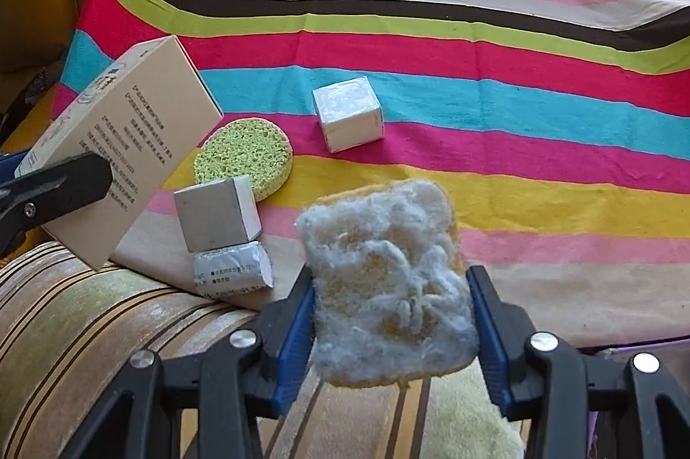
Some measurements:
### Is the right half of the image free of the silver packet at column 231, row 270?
Yes.

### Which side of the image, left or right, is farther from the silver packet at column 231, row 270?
Right.

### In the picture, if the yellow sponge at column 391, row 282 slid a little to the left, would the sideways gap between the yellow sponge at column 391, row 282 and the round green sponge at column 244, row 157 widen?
No.

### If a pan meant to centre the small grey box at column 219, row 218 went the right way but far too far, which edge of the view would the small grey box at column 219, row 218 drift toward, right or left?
Right.

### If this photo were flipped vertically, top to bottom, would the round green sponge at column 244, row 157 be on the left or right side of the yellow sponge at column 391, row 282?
Left.

